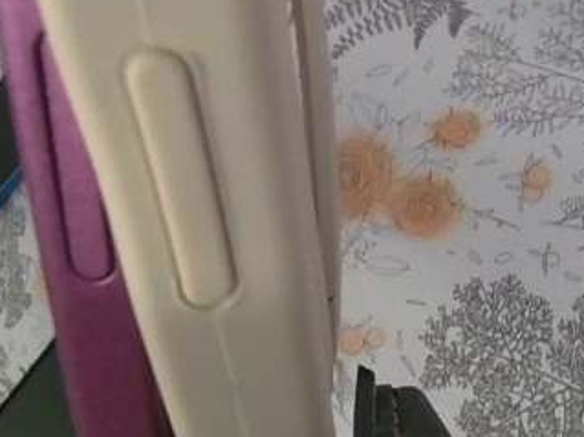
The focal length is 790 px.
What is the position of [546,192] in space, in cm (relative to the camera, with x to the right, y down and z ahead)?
(10.8, -1.1, 33.0)

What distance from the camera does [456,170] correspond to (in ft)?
1.155

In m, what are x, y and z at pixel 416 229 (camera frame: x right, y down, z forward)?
(0.056, 0.004, 0.352)

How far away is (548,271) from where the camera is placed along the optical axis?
319 mm

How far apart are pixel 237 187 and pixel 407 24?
0.361 metres

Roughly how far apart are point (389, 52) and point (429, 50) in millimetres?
21

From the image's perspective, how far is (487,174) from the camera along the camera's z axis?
1.129 feet

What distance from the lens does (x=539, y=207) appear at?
32.9 cm

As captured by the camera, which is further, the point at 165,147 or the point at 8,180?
the point at 8,180

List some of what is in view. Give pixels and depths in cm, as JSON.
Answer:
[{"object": "cream case", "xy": [165, 61], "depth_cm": 4.1}, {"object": "purple phone", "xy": [77, 317], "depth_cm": 5.8}]

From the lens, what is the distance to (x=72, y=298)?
0.188ft

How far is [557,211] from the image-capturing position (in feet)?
1.067

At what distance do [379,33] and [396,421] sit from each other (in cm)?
33.4

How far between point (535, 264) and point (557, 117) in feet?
0.218

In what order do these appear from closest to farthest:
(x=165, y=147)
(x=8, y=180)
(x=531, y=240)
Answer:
1. (x=165, y=147)
2. (x=531, y=240)
3. (x=8, y=180)

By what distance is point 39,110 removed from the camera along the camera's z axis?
0.050m

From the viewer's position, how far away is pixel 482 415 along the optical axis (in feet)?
1.032

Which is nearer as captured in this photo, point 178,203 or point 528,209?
point 178,203
